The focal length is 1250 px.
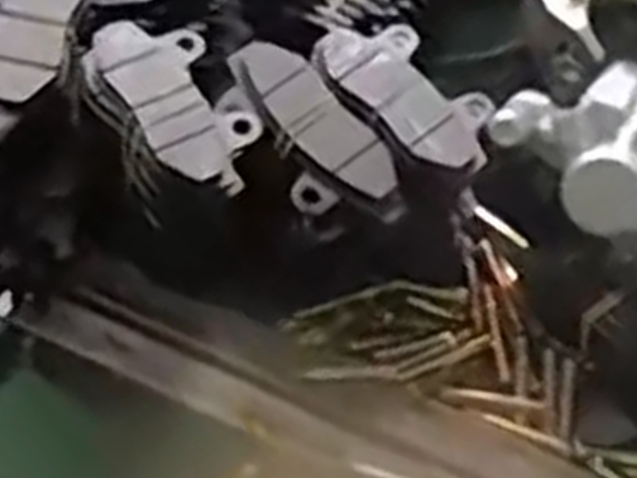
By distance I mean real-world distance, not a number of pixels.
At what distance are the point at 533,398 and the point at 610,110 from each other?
4.44 inches

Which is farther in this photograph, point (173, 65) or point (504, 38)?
point (504, 38)

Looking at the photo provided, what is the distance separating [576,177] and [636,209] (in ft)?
0.078

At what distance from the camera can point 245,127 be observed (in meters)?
0.437

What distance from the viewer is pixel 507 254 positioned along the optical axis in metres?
0.512

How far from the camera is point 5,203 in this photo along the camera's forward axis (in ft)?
1.521

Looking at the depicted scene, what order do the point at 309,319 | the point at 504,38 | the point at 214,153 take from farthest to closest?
1. the point at 504,38
2. the point at 309,319
3. the point at 214,153

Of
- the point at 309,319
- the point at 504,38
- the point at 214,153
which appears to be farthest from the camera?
the point at 504,38

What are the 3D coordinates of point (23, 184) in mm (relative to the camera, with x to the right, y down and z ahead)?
(-109, -20, 463)

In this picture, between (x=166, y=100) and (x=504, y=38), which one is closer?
(x=166, y=100)

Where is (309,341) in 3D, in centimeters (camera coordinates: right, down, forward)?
(-0.4, 3.9, 47.1)

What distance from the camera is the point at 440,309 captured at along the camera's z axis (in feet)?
1.616

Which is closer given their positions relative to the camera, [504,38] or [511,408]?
[511,408]

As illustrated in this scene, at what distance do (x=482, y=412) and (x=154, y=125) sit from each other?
0.542 feet

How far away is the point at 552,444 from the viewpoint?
469mm

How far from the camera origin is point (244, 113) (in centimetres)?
43.9

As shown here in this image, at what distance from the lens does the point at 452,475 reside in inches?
18.12

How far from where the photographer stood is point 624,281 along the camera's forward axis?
1.528 ft

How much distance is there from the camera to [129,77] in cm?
43.7

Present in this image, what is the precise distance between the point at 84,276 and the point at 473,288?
15.4cm

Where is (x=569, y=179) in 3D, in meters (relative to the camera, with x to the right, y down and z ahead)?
(0.090, -0.021, 0.449)

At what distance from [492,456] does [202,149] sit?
15.8 cm

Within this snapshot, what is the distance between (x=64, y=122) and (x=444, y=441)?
18.4 cm
